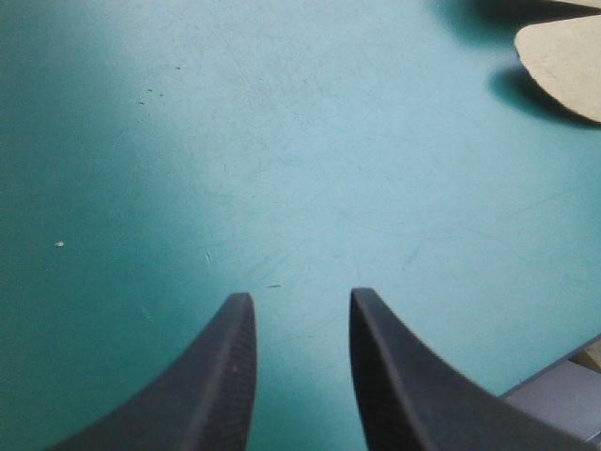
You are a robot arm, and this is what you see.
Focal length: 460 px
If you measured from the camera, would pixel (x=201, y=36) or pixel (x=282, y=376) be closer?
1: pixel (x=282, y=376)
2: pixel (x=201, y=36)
1: pixel (x=282, y=376)
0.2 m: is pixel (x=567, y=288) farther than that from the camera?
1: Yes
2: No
1: Yes
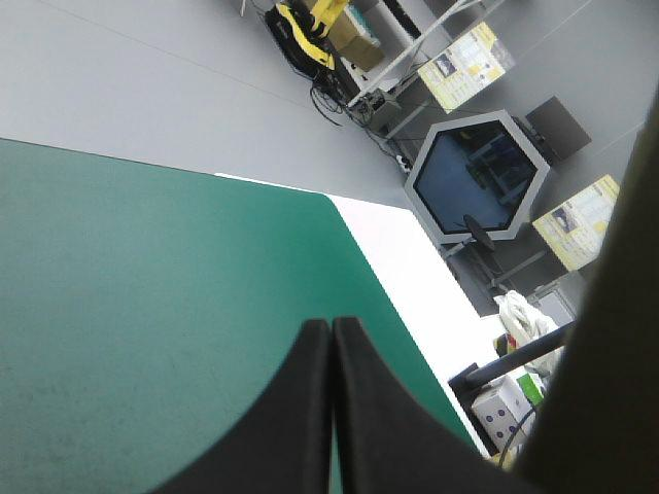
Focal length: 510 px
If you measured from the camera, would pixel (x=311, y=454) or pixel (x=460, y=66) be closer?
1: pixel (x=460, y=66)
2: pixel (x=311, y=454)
2: pixel (x=311, y=454)
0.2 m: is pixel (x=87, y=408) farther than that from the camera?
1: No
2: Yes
2: Yes
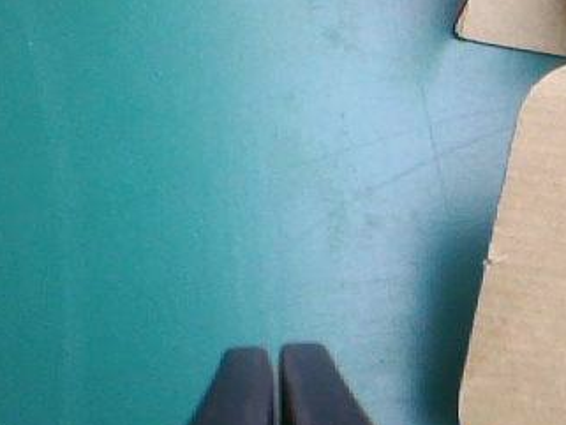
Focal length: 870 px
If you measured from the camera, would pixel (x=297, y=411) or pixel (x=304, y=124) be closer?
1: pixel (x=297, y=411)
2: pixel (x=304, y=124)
1: pixel (x=297, y=411)
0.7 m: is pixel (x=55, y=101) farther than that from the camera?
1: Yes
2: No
2: No
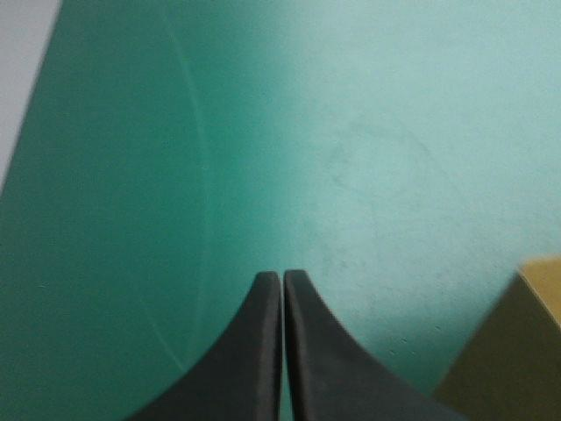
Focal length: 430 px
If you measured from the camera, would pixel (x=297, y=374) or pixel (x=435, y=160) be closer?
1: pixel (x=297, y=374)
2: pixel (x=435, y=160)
1: pixel (x=297, y=374)
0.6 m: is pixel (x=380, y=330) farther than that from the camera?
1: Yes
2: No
2: No
